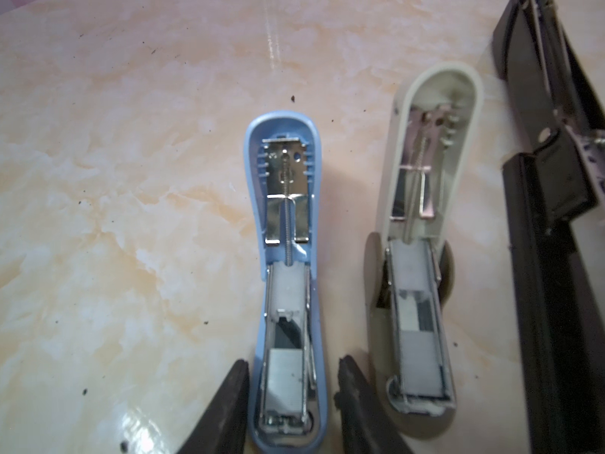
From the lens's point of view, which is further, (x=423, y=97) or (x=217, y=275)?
(x=217, y=275)

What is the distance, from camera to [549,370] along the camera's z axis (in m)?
0.092

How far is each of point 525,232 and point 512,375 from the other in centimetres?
5.8

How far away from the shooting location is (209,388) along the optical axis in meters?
0.098

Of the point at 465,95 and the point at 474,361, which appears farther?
the point at 474,361

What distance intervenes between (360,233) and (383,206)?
1.34 inches

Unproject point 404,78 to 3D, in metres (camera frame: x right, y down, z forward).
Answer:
(0.074, -0.101, 0.188)

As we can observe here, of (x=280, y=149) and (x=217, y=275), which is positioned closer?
(x=280, y=149)

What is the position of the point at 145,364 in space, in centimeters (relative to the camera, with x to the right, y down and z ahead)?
(-6.5, 5.3, 10.2)

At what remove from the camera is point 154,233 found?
132 mm

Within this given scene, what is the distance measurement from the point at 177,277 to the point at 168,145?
0.090 metres

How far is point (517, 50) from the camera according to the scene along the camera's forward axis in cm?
16.8

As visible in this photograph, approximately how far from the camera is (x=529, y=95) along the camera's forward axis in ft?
0.478

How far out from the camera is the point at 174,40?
231 mm

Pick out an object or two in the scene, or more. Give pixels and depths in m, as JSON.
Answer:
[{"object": "long black stapler", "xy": [559, 236], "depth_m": 0.109}, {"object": "small blue stapler", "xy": [286, 236], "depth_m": 0.100}, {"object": "small beige stapler", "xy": [425, 196], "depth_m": 0.094}]

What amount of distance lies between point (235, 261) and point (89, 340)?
69 millimetres

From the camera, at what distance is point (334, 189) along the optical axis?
14.2 cm

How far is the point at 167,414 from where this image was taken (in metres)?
0.094
